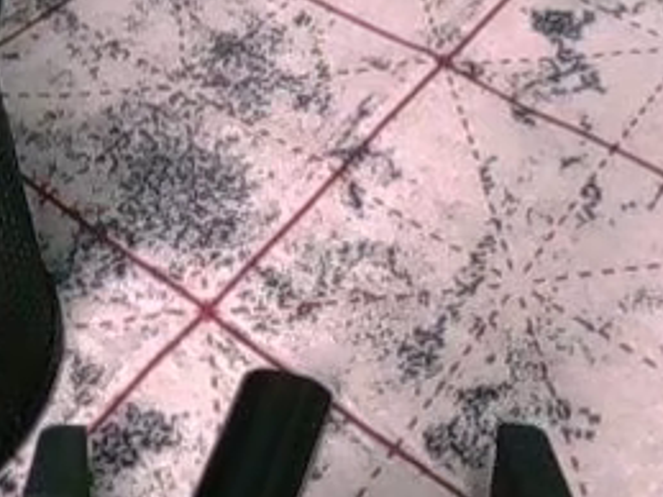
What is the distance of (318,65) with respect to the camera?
0.893ft

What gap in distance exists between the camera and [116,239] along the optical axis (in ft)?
0.77

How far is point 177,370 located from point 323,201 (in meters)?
0.06

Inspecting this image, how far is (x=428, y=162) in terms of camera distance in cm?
25.4

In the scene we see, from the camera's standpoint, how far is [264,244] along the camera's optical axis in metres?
0.24

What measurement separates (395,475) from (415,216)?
0.07 meters

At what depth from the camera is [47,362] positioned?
0.21 meters

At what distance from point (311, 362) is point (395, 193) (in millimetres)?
51

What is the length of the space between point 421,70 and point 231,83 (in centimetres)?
5.2

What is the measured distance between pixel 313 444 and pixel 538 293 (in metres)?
0.07

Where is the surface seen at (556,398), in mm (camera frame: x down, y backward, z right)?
(31, -219, 46)

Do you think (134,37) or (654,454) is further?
(134,37)

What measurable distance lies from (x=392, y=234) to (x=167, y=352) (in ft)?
0.20

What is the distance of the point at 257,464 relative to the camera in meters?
0.18

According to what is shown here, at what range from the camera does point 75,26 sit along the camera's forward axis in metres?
0.28

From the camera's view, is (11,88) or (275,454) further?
(11,88)

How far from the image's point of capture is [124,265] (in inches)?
9.05

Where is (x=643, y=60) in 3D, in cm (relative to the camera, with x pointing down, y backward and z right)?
(-5.2, -28.2, 8.6)

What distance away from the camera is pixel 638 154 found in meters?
0.26

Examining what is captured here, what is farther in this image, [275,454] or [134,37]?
[134,37]

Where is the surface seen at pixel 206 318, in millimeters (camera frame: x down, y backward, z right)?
(15, -224, -28)
